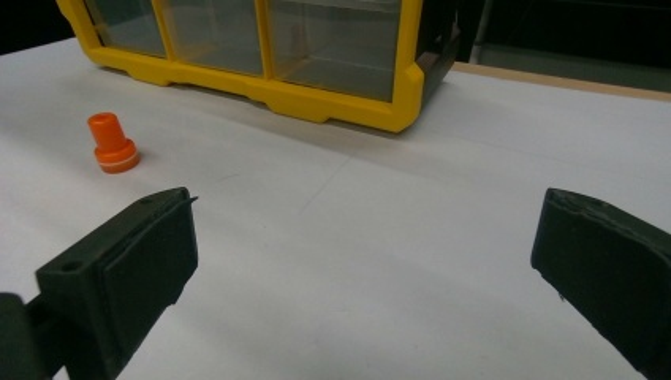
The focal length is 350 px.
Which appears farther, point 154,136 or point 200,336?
point 154,136

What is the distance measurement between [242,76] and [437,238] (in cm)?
22.7

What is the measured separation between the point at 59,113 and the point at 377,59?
29.3 cm

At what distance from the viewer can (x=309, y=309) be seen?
157mm

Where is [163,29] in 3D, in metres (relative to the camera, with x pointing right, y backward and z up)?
(-0.163, -0.326, 0.153)

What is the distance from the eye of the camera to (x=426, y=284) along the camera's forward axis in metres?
0.167

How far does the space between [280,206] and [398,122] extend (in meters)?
0.110

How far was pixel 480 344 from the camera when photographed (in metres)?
0.143

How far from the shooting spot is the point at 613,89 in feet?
1.167

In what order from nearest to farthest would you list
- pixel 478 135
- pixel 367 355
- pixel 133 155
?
pixel 367 355, pixel 133 155, pixel 478 135

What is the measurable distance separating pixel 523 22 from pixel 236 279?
145.4 centimetres

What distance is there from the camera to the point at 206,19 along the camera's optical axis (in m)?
0.299

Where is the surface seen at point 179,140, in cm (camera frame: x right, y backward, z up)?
(-12.5, -27.6, 4.0)

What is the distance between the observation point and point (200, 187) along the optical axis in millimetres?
227

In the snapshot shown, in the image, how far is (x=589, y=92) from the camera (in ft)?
1.129

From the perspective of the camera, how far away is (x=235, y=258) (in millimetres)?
180

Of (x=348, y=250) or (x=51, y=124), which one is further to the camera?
(x=51, y=124)

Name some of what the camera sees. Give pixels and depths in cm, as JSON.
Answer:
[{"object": "peg", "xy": [111, 143], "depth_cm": 23.2}]
